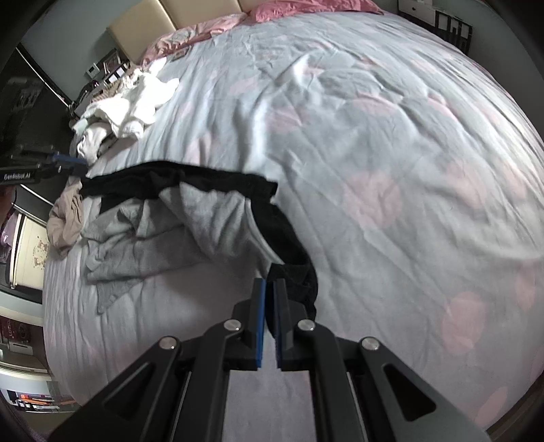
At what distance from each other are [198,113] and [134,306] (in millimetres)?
374

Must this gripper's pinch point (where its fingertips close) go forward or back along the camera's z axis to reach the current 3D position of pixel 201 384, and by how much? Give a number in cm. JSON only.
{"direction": "back", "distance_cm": 8.4}

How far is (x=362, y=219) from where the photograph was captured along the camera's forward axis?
0.208m

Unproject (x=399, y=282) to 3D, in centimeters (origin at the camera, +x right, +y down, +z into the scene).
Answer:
(12.7, 5.4, 17.5)

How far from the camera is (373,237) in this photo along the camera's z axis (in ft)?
0.649

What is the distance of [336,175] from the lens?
234mm

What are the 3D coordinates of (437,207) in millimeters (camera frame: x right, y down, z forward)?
(192, -24, 185)

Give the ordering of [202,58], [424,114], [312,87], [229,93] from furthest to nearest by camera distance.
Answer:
1. [202,58]
2. [229,93]
3. [312,87]
4. [424,114]

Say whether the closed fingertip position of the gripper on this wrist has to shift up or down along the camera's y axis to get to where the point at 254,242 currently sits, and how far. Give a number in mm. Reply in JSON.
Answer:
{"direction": "up", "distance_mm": 24}

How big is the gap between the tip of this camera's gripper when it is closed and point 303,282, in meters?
0.045

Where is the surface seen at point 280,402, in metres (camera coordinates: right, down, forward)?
(0.010, 0.180, 0.161)

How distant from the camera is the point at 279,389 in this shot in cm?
16.8

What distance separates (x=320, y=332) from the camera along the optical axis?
7.1 centimetres

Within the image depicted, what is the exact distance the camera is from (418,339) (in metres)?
0.147

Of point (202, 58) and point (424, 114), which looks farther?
point (202, 58)

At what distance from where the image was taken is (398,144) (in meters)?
0.226

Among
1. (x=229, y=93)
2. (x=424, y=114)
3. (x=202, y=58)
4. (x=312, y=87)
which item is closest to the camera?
(x=424, y=114)

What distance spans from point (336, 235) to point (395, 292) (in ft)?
0.285

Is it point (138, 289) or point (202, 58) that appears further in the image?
point (202, 58)

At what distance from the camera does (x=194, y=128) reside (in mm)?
342

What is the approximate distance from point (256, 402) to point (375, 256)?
0.201 metres

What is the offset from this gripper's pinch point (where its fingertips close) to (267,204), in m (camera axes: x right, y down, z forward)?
(-0.004, -0.059, 0.066)

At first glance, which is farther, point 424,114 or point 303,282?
point 424,114

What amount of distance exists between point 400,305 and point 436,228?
95mm

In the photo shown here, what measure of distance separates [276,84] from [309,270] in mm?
356

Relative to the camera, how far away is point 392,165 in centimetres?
21.8

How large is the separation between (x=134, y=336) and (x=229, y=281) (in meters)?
0.181
